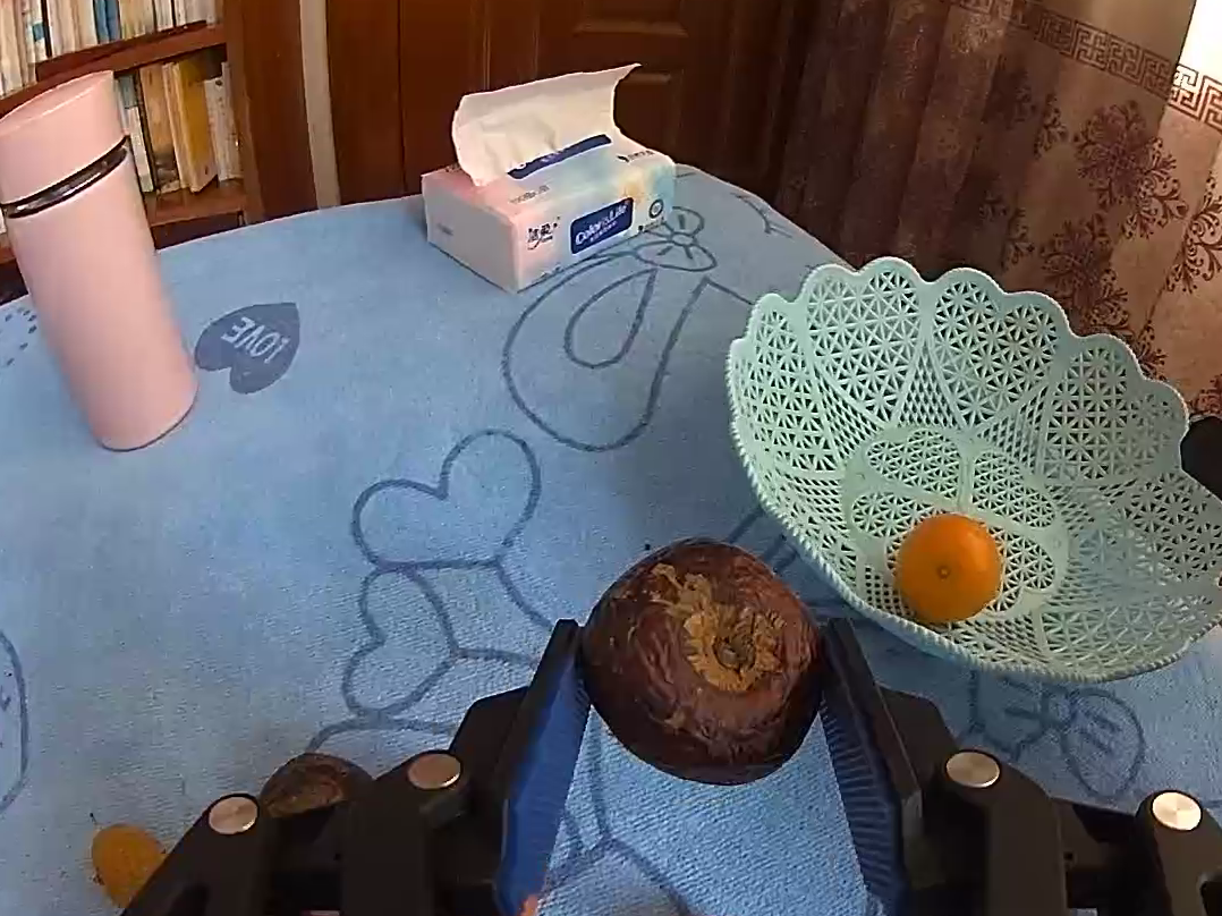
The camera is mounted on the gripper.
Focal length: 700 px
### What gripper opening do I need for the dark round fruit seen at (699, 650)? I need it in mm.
Something like 41 millimetres.

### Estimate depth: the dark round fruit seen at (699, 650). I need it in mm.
I'd estimate 106 millimetres.

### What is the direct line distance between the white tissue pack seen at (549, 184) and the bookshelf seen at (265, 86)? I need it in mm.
roughly 802 millimetres

